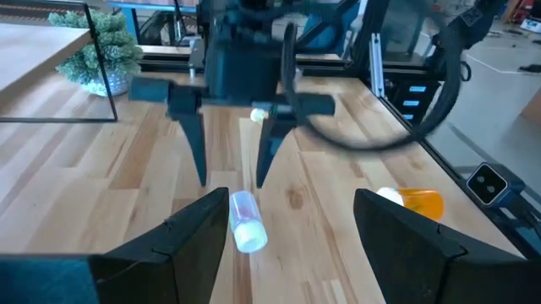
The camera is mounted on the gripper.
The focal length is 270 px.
Relative to my fingertips, how far to the side is the orange bottle? Use a full sentence.
The left/right gap between the gripper fingers and the orange bottle measures 16.6 cm to the right.
From this vantage point, how far off is the orange bottle? Use a full sentence.
The orange bottle sits 32.4 cm from the camera.
